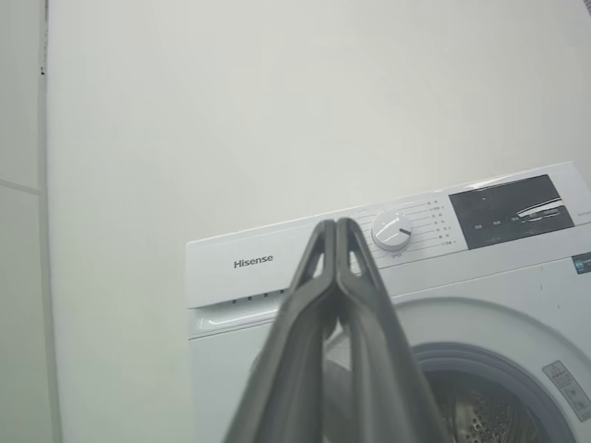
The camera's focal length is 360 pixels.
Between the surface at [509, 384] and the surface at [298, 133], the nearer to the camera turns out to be the surface at [509, 384].
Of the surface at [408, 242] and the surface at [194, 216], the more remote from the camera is the surface at [194, 216].
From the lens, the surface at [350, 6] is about 1.27 m away.
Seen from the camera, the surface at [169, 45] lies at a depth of 1.36 m.
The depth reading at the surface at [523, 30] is 1.13 m.
